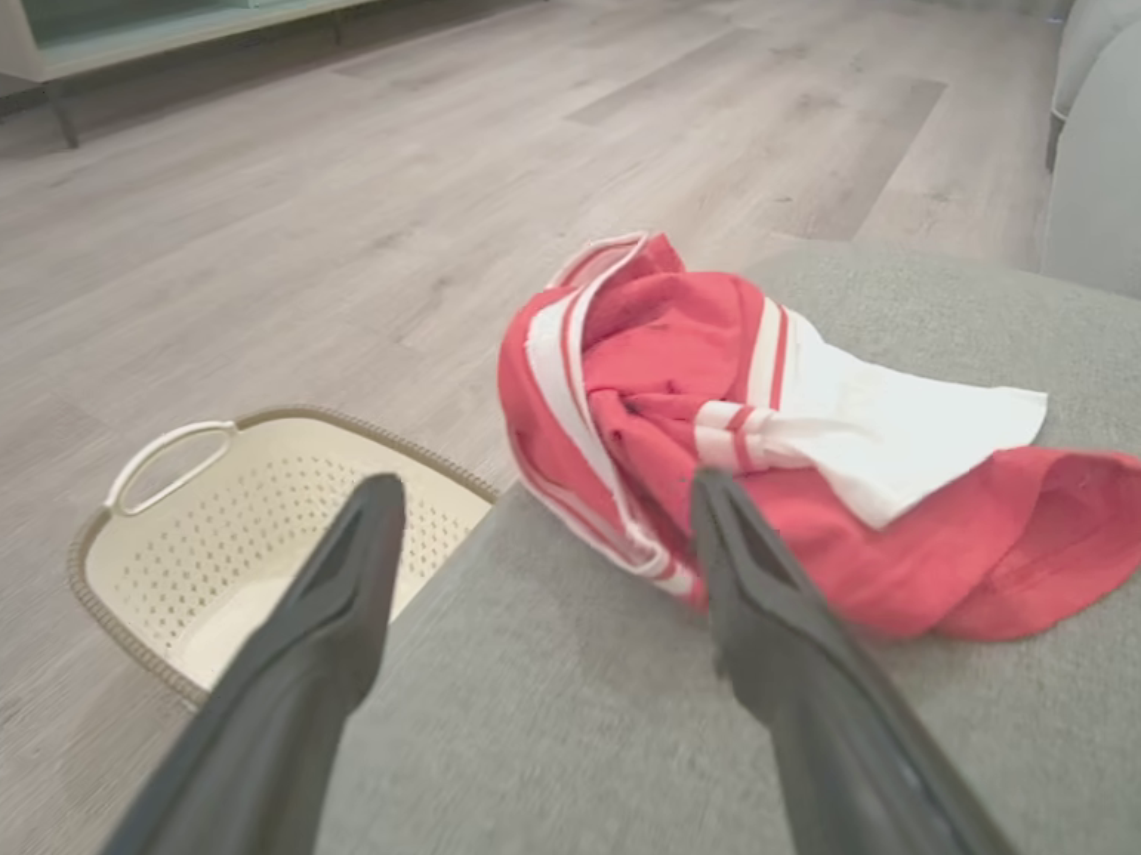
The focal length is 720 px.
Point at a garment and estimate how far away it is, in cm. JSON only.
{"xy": [927, 564], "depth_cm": 19.3}
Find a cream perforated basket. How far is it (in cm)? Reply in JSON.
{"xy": [231, 531], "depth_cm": 62.0}
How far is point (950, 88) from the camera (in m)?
1.934
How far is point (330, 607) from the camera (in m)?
0.079
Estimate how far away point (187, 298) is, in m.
1.043
